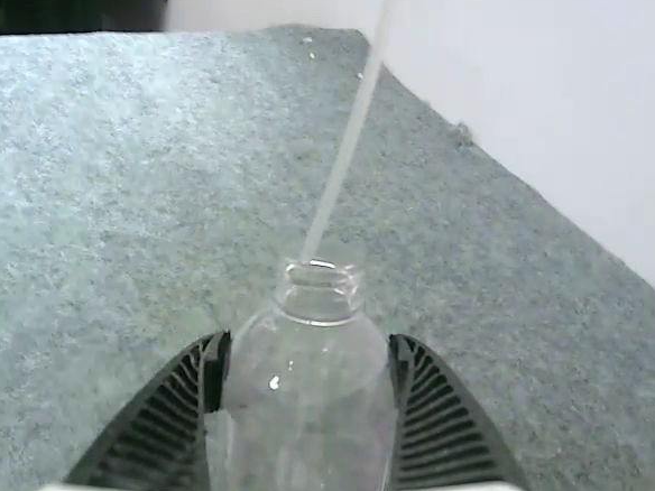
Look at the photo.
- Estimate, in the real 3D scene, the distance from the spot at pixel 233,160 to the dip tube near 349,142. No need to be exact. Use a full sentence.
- The distance of the spot at pixel 233,160 from the dip tube near 349,142 is about 11 cm.
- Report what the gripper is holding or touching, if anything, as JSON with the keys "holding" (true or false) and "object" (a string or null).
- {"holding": true, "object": "clear bottle"}
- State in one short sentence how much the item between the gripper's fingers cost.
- I can't tell its price from the photo.
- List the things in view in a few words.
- Clear bottle, thin pale tube, black gripper fingers, grey-green surface, white wall-like area
